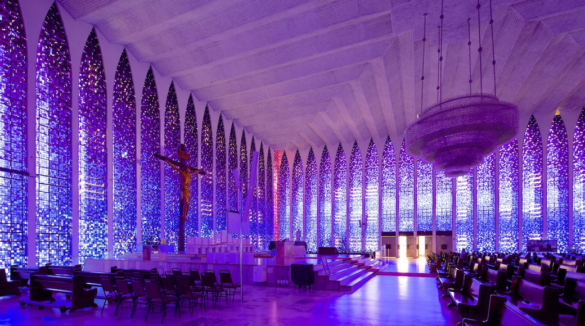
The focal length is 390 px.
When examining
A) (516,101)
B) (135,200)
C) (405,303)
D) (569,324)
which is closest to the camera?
(569,324)

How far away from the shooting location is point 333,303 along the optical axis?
7133mm

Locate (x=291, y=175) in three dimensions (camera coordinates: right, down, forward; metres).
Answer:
(-0.06, 0.87, 27.16)

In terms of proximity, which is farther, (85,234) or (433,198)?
(433,198)

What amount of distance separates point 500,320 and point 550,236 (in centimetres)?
2178

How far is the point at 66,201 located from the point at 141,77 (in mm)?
5622

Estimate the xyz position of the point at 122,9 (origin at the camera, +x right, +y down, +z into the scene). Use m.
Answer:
(-4.96, -4.49, 11.46)

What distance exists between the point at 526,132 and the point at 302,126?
495 inches

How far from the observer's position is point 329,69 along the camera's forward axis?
15391mm

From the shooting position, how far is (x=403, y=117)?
21.7 m

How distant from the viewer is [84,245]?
451 inches

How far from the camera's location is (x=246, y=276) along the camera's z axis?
31.2 feet

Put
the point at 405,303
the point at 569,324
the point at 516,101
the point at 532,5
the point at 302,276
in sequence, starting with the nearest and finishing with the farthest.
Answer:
the point at 569,324
the point at 405,303
the point at 302,276
the point at 532,5
the point at 516,101

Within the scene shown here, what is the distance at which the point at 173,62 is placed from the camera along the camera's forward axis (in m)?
15.0

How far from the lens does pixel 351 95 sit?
18.2m

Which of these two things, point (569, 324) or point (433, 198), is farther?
point (433, 198)

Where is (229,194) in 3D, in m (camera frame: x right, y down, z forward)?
(-3.36, 1.70, 21.06)

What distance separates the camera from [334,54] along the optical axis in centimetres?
1464

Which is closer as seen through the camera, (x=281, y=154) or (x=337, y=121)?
(x=337, y=121)

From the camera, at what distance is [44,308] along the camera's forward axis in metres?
6.66

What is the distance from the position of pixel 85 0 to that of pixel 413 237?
808 inches

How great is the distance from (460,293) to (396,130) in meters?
18.5

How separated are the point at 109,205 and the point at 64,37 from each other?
5187 millimetres
